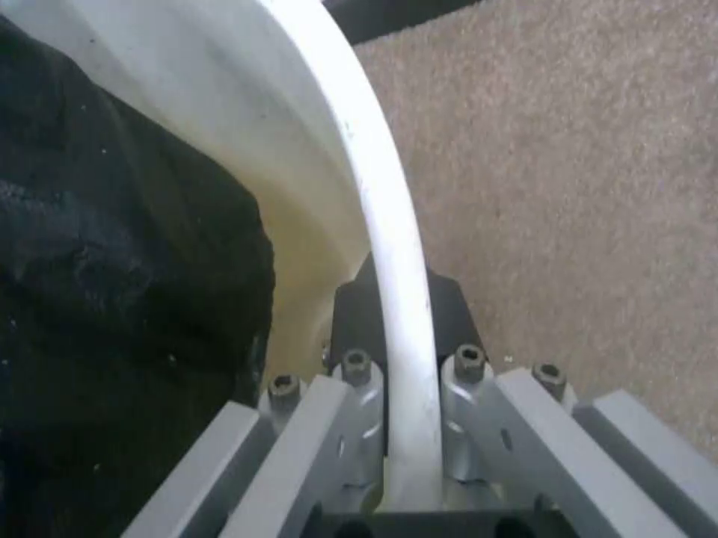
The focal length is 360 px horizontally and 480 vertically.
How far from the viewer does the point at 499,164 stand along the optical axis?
0.354 m

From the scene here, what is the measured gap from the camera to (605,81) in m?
0.342

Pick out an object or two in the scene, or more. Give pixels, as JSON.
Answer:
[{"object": "trash bag", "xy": [111, 261]}]

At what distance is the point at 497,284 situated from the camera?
0.333 metres

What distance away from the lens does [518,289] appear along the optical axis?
0.327 meters

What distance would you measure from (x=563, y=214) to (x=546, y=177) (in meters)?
0.031

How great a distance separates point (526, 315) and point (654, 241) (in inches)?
4.52

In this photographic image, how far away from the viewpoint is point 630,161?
1.056 feet

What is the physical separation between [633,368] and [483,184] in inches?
6.74

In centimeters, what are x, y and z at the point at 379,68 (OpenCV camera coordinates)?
(2.3, -17.4, 42.1)

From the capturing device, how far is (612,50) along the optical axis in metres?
0.347

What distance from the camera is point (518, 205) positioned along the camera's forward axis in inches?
13.41

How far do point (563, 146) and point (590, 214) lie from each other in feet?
0.179

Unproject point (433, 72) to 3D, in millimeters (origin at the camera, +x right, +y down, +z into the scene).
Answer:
(80, -160, 396)

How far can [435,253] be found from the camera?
0.356 m
